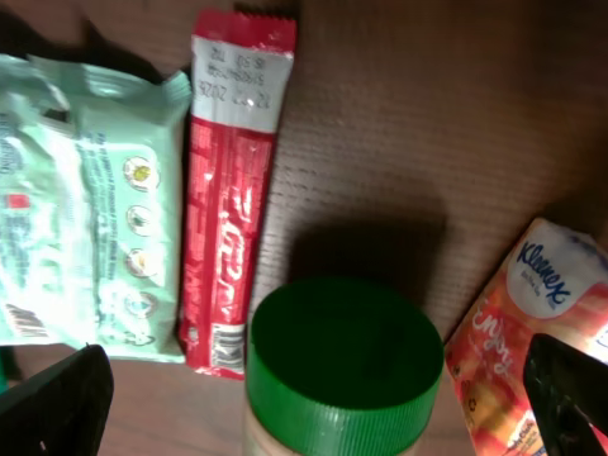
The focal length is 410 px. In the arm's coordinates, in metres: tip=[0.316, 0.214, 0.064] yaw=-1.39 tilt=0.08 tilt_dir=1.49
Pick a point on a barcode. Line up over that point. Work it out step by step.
Barcode: pixel (227, 333)
Where the gripper would land: (323, 239)
Error right in the picture ≈ -0.040 m
Error up in the picture ≈ -0.041 m
Picture right, in the arm's axes = (cos(yaw), sin(yaw)) = (cos(-1.39), sin(-1.39)) = (0.180, -0.984)
Picture up, in the arm's axes = (-sin(yaw), cos(yaw)) = (0.984, 0.180)
Move = error right · picture right + error up · picture up = -0.040 · (0.180, -0.984) + (-0.041) · (0.984, 0.180) = (-0.048, 0.032) m
Target = tip + move = (0.316, 0.214) + (-0.048, 0.032) = (0.268, 0.246) m
Distance to move = √((-0.048)² + 0.032²) = 0.058 m
Lined up before moving (within 0.02 m)? 0.058 ≥ 0.02, so no
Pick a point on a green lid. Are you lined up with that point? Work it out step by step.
Green lid: pixel (345, 343)
Where the gripper would land: (323, 239)
Error right in the picture ≈ 0.009 m
Error up in the picture ≈ -0.019 m
Picture right, in the arm's axes = (cos(yaw), sin(yaw)) = (cos(-1.39), sin(-1.39)) = (0.180, -0.984)
Picture up, in the arm's axes = (-sin(yaw), cos(yaw)) = (0.984, 0.180)
Move = error right · picture right + error up · picture up = 0.009 · (0.180, -0.984) + (-0.019) · (0.984, 0.180) = (-0.017, -0.012) m
Target = tip + move = (0.316, 0.214) + (-0.017, -0.012) = (0.299, 0.202) m
Distance to move = √((-0.017)² + (-0.012)²) = 0.021 m
Lined up (within 0.02 m)? 0.021 ≥ 0.02, so no
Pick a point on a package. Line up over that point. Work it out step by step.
Package: pixel (243, 43)
Where the gripper would land: (323, 239)
Error right in the picture ≈ -0.026 m
Error up in the picture ≈ 0.071 m
Picture right, in the arm's axes = (cos(yaw), sin(yaw)) = (cos(-1.39), sin(-1.39)) = (0.180, -0.984)
Picture up, in the arm's axes = (-sin(yaw), cos(yaw)) = (0.984, 0.180)
Move = error right · picture right + error up · picture up = -0.026 · (0.180, -0.984) + 0.071 · (0.984, 0.180) = (0.065, 0.038) m
Target = tip + move = (0.316, 0.214) + (0.065, 0.038) = (0.381, 0.252) m
Distance to move = √(0.065² + 0.038²) = 0.075 m
Lined up before moving (within 0.02 m)? 0.075 ≥ 0.02, so no
